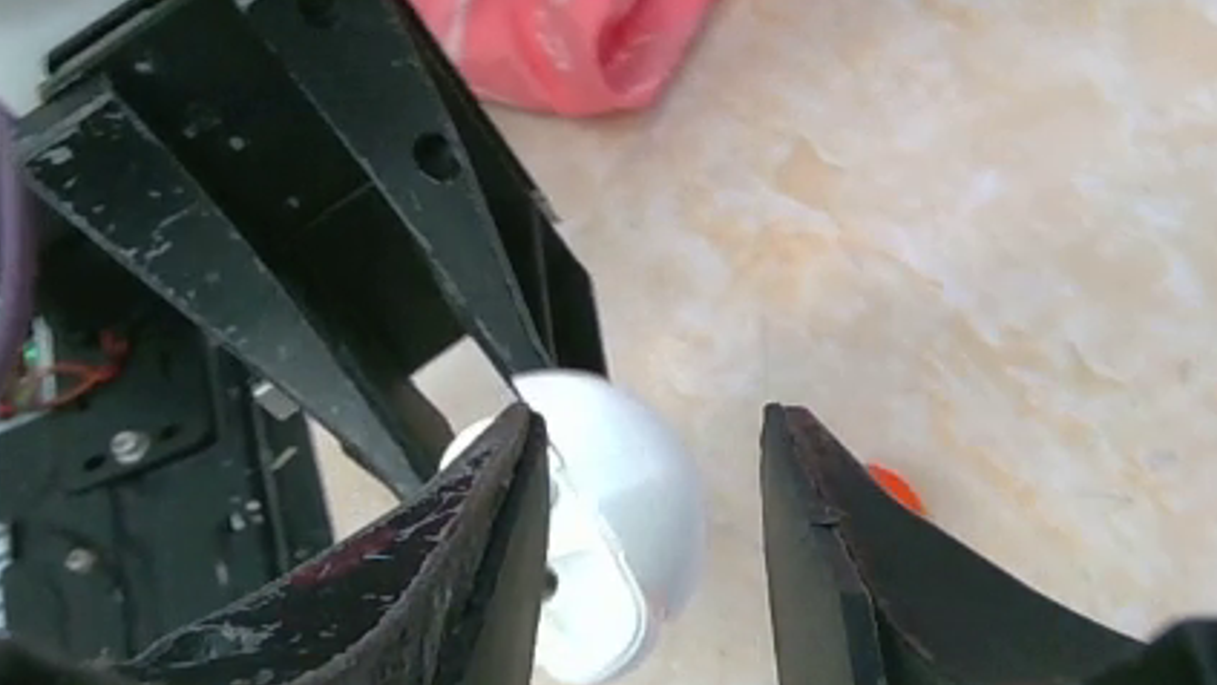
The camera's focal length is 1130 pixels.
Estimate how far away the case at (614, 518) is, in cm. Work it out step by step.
Real size ~ 4.7 cm
Opposite edges: (604, 380), (626, 669)
Size in the image = sqrt((626 - 604)**2 + (669 - 380)**2) = 290 px
Depth = focal length * real size / size in the image = 1130 * 4.7 / 290 = 18.3 cm
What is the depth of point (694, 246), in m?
0.497
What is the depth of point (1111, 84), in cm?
50.0
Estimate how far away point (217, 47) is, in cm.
20.0
